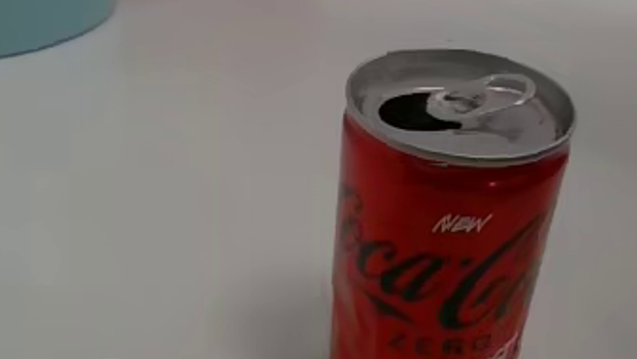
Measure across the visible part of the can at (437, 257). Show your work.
True size ≈ 4.8 cm
Endpoints: (335, 246), (537, 268)
Size in the image = √((537 − 335)² + (268 − 246)²) = 203 px
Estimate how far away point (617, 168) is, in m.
0.346
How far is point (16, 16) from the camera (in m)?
0.375
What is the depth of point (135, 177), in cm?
30.7
